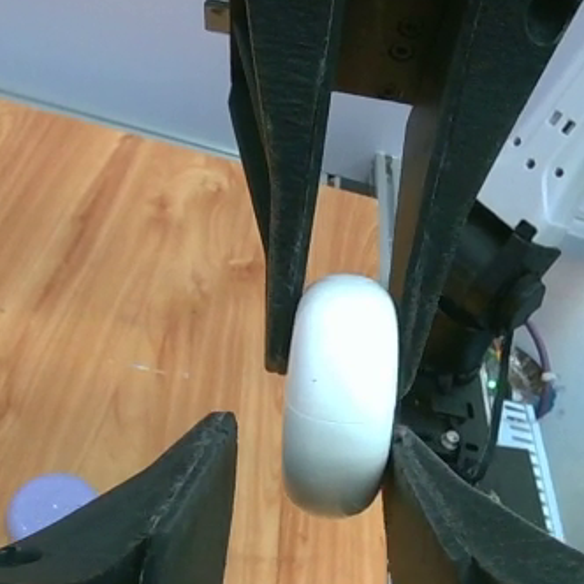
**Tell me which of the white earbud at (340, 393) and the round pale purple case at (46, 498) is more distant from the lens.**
The round pale purple case.

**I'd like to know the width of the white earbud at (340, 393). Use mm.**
20 millimeters.

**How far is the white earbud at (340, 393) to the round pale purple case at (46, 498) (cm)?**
29.9 centimeters.

